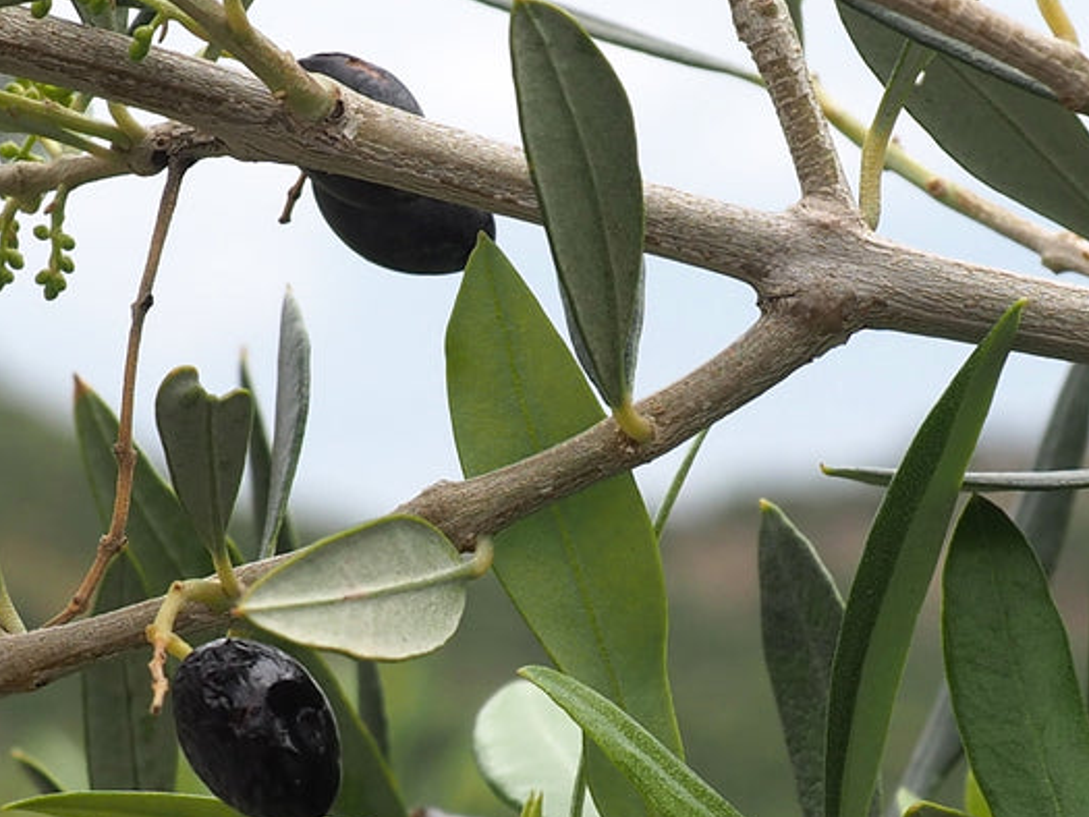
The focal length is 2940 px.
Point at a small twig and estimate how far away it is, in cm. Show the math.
Location: (129, 405)
Edge pixels: (77, 616), (175, 158)
Span in pixels = √((175 − 77)² + (616 − 158)²) = 468 px
Real span ≈ 4.1 cm
Distance = focal length × real span / span in pixels = 2940 × 4.1 / 468 = 25.8 cm
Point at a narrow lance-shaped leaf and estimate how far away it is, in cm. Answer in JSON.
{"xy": [573, 536], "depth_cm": 26.8}
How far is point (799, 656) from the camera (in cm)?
29.9
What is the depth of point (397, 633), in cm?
23.4
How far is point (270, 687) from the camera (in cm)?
24.4
